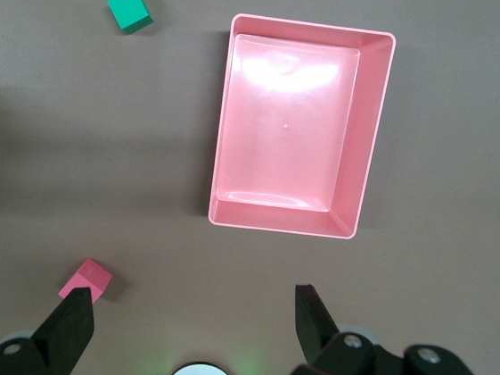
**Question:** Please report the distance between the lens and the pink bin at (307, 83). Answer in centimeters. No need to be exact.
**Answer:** That's 60 centimeters.

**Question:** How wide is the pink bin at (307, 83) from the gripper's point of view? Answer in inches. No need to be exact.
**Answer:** Somewhere near 10 inches.

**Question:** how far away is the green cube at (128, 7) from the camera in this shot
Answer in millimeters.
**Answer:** It's roughly 532 millimeters from the lens.

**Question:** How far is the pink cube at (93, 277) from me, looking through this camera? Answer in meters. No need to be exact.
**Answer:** The depth is 0.64 meters.

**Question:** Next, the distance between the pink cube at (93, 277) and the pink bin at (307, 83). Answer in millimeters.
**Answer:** 526 millimeters

